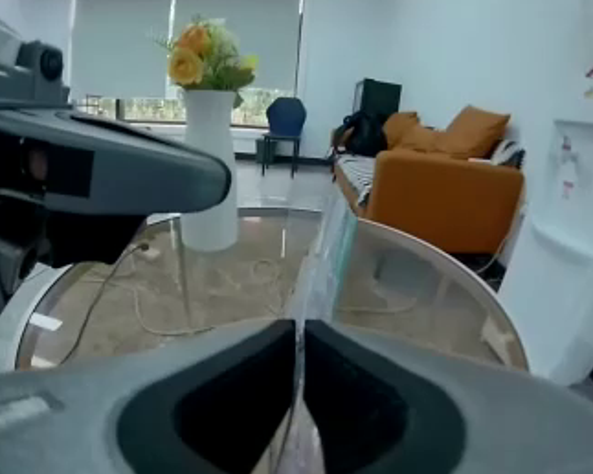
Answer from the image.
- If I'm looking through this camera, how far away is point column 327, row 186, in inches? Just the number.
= 108.8
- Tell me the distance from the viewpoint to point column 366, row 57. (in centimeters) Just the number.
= 290.8
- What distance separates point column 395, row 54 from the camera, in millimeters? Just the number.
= 2553
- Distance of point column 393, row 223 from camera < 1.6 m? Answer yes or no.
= yes
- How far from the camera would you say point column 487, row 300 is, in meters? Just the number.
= 0.361
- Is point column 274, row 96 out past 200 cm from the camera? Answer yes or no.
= yes
